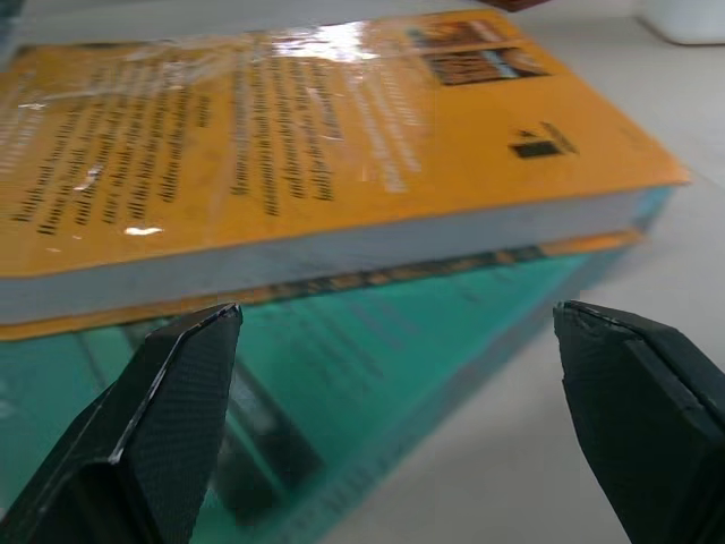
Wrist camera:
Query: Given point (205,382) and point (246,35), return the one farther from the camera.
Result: Point (246,35).
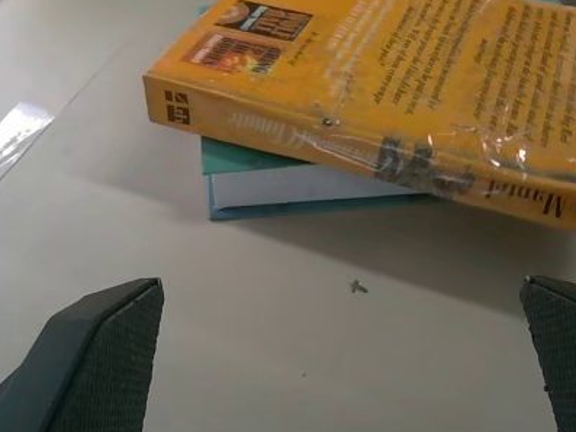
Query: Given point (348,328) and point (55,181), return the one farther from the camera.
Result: Point (55,181).
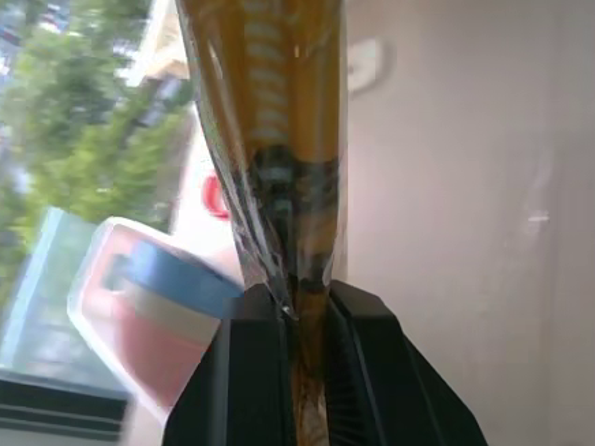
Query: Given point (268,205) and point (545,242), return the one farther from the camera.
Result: Point (545,242).
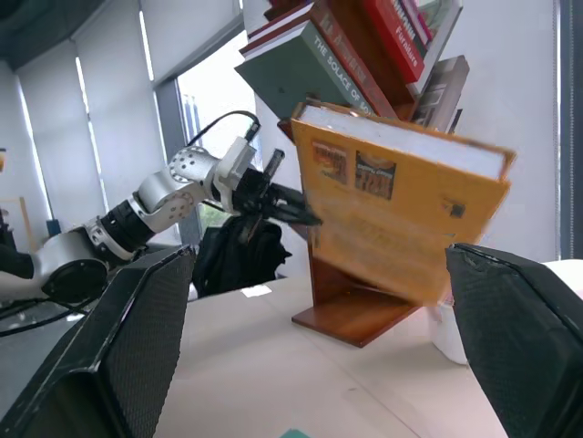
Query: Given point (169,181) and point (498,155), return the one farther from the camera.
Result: Point (169,181).
